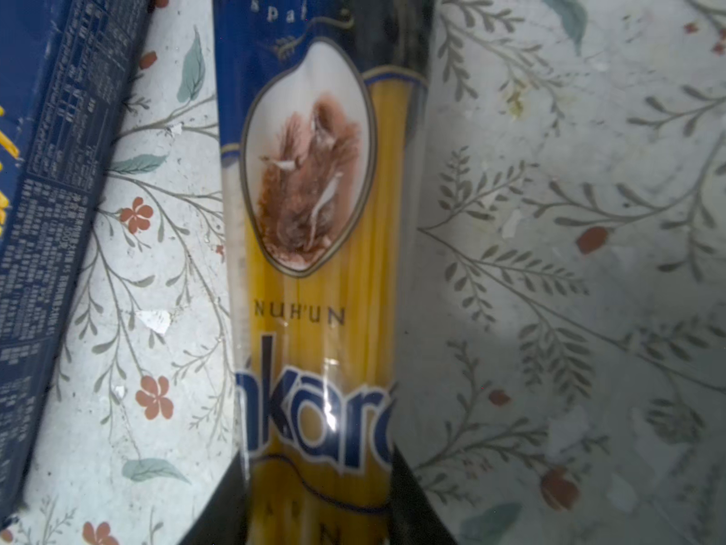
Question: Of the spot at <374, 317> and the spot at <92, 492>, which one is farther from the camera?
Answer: the spot at <92, 492>

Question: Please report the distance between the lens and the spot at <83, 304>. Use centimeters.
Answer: 12.1 cm

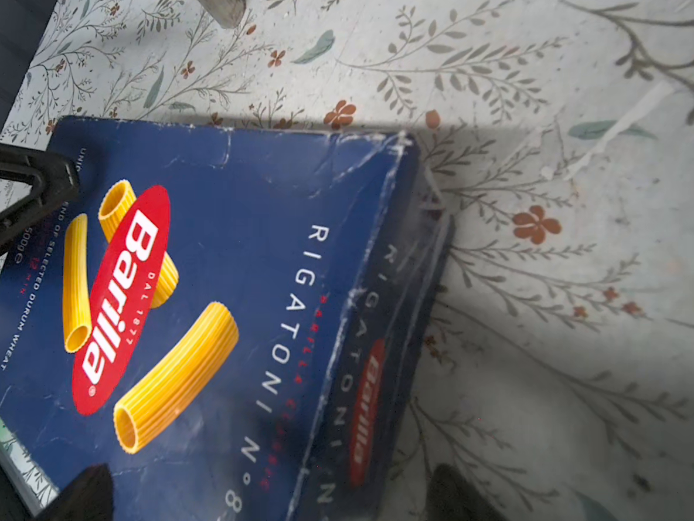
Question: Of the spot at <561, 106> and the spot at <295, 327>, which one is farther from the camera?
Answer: the spot at <561, 106>

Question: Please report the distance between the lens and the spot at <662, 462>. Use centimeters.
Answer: 13.3 cm

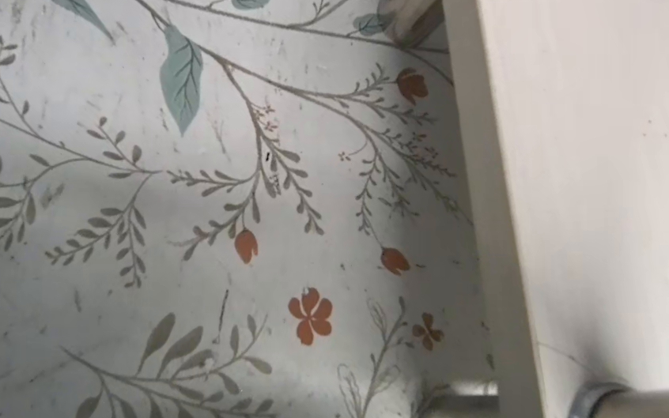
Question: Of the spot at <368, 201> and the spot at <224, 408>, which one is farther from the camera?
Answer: the spot at <368, 201>

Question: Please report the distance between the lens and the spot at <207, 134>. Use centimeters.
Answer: 18.4 cm

